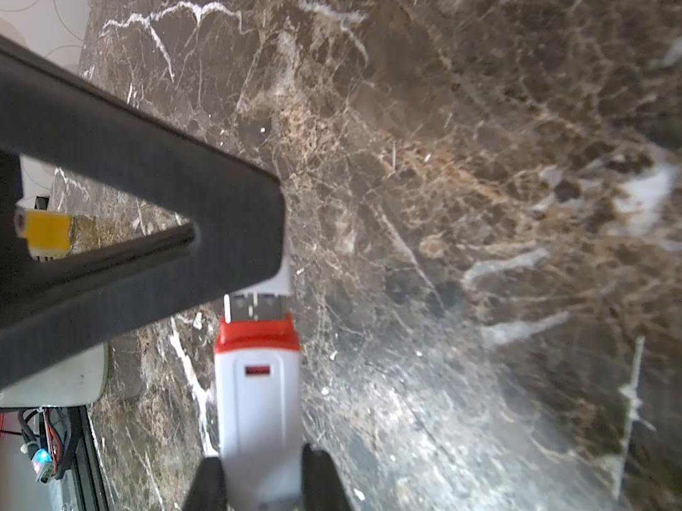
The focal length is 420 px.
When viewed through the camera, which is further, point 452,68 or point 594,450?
point 452,68

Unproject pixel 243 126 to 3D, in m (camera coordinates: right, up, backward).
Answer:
(-0.054, 0.066, -0.222)

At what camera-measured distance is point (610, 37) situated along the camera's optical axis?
11.8 cm

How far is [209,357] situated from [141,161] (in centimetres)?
18.6

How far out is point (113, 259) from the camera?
81mm

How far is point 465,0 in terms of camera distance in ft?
0.470

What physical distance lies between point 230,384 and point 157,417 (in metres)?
0.216

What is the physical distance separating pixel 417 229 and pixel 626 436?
0.235 ft

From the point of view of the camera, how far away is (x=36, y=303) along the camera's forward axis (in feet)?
0.209

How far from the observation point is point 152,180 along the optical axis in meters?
0.061

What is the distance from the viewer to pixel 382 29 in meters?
0.164

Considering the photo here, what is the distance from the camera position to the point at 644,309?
111 millimetres

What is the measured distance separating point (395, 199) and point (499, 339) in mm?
54

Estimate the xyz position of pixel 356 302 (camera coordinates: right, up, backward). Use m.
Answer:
(0.004, -0.016, -0.164)

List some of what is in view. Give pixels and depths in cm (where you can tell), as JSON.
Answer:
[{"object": "cover", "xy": [283, 278]}, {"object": "usb drive", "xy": [255, 403], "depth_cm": 8.9}]

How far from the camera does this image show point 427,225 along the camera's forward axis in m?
0.147

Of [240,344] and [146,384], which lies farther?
[146,384]
